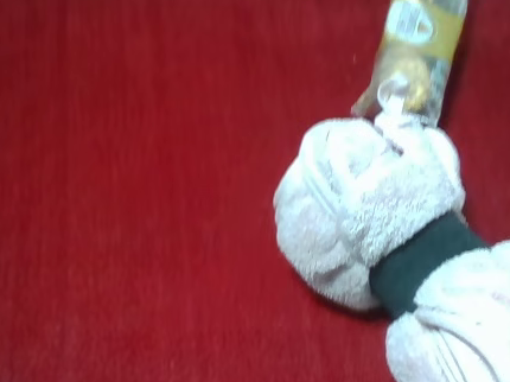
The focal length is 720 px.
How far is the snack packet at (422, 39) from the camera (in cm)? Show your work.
True size ≈ 4.4 cm
Edges: (384, 30), (454, 48)
Size in pixels = √((454 − 384)² + (48 − 30)²) = 72 px
Depth = focal length × true size / size in pixels = 720 × 4.4 / 72 = 44.0 cm
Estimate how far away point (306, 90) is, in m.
0.46
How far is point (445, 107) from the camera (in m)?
0.45
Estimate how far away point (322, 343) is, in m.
0.38
